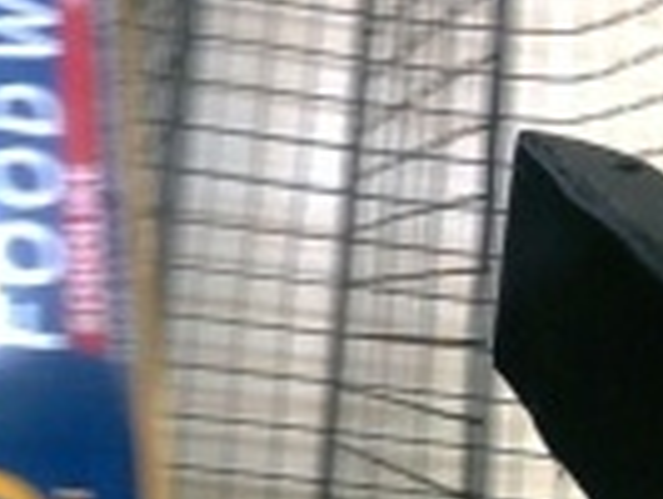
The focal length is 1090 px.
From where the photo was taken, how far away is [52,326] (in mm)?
134

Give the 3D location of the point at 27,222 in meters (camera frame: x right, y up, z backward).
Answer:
(-0.040, 0.003, -0.139)

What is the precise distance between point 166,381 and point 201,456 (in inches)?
0.94

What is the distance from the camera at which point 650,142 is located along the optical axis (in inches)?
14.63

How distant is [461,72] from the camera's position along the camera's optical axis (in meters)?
0.348

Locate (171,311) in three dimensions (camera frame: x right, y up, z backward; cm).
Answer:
(-4.8, -1.9, -32.4)

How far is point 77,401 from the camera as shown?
13.2 centimetres

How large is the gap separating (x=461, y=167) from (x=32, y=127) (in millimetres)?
223

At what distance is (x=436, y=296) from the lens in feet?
1.140

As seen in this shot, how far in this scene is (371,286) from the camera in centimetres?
34.3

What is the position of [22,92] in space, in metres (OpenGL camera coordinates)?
(-0.043, 0.022, -0.147)

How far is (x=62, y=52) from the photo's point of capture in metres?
0.153

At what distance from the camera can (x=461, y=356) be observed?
348mm

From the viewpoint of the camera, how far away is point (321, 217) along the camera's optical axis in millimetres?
340
